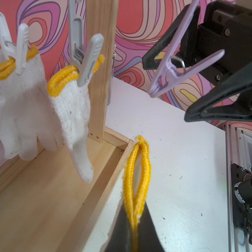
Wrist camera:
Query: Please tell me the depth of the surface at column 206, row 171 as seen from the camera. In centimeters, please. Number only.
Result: 46.2
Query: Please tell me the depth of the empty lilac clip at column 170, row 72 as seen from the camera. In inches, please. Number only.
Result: 4.5
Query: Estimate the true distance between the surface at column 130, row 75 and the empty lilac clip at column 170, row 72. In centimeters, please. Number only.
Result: 62.6
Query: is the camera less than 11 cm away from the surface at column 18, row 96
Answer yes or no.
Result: no
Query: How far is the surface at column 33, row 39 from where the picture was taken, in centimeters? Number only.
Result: 45.5
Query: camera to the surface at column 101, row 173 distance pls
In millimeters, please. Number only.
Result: 398
